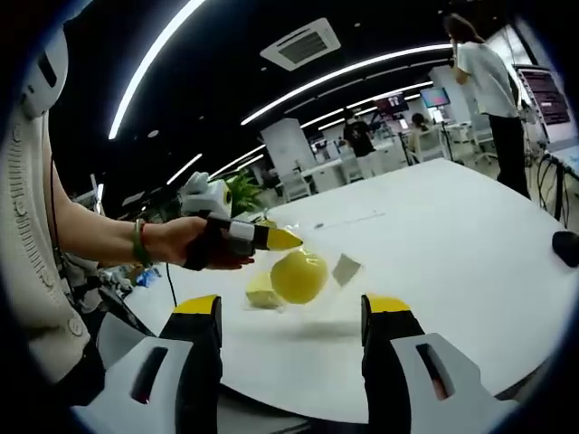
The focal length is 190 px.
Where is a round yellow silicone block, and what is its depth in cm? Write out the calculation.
Location: (298, 275)
Endpoints: (281, 296), (317, 255)
Size in the image = sqrt((317 - 281)^2 + (296 - 255)^2) = 55 px
True size: about 7.7 cm
Distance from the camera = focal length * true size / size in the image = 190 * 7.7 / 55 = 26.6 cm
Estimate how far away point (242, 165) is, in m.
5.256
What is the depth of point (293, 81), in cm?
313.1
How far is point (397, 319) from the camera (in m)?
0.072
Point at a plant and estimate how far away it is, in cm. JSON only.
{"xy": [244, 190], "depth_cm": 93.6}
